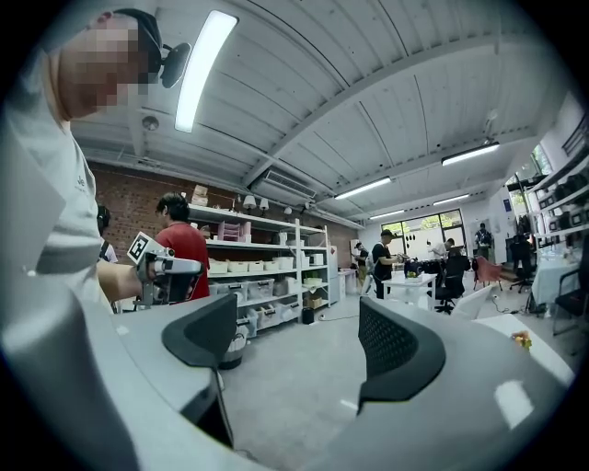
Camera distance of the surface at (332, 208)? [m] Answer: 4.898 metres
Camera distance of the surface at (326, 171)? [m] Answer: 2.740 metres
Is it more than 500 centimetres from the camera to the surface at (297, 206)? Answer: No
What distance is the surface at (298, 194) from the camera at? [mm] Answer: 3082 millimetres
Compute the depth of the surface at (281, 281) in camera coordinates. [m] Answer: 2.393 metres
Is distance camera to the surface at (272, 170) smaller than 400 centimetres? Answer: Yes
